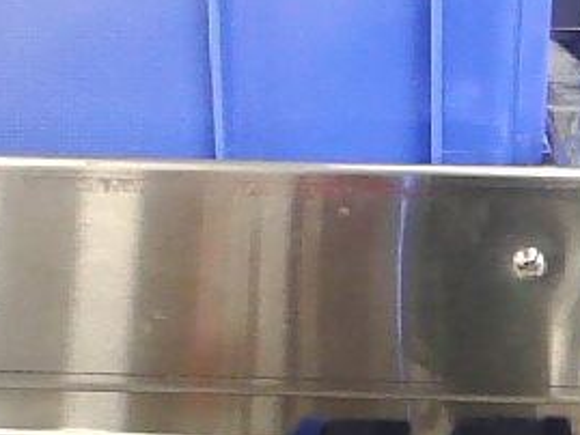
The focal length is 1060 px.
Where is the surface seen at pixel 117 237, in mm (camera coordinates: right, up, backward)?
(-48, -6, -307)

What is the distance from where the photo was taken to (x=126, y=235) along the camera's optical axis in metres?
0.31

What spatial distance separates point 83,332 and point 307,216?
7.5cm

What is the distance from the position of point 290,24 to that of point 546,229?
0.09m

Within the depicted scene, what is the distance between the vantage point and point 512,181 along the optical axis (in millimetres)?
281

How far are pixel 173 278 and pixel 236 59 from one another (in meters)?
0.07

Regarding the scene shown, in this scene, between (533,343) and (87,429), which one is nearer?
(533,343)

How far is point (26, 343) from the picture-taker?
321mm

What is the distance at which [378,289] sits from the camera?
0.970ft

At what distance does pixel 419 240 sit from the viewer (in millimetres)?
290

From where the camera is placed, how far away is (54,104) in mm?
326

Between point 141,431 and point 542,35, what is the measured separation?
0.17 m

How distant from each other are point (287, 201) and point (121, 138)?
6.1 centimetres

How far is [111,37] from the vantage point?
1.041 ft

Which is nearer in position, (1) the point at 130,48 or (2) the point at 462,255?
(2) the point at 462,255

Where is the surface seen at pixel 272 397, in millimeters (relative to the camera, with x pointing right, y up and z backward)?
(-5, -52, -312)

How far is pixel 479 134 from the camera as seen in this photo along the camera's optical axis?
309 millimetres

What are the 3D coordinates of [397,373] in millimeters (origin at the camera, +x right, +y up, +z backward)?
(30, -44, -301)

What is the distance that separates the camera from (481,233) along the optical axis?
0.29 m

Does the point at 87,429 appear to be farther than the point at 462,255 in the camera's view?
Yes

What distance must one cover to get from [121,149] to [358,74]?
0.07 meters
